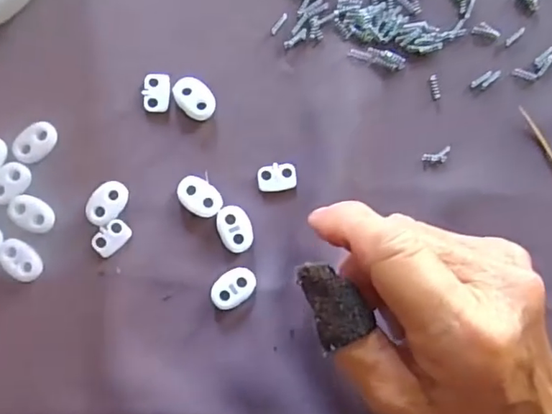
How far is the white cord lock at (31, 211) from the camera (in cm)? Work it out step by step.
Opposite edges: (9, 202), (54, 225)
Real size ≈ 2.4 cm
Size in the image = √((54 − 9)² + (225 − 202)²) = 51 px
Focal length ≈ 540 px
Depth = focal length × real size / size in the image = 540 × 2.4 / 51 = 25.4 cm
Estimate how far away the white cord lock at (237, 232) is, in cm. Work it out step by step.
Opposite edges: (235, 205), (235, 253)
Real size ≈ 2.3 cm
Size in the image = 253 − 205 = 48 px
Depth = focal length × real size / size in the image = 540 × 2.3 / 48 = 25.9 cm
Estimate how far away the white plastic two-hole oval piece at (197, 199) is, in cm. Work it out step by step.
Opposite edges: (180, 180), (217, 212)
Real size ≈ 2.4 cm
Size in the image = √((217 − 180)² + (212 − 180)²) = 49 px
Depth = focal length × real size / size in the image = 540 × 2.4 / 49 = 26.4 cm
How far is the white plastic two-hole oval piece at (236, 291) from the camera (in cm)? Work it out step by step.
Opposite edges: (212, 302), (254, 274)
Real size ≈ 2.4 cm
Size in the image = √((254 − 212)² + (302 − 274)²) = 50 px
Depth = focal length × real size / size in the image = 540 × 2.4 / 50 = 25.9 cm
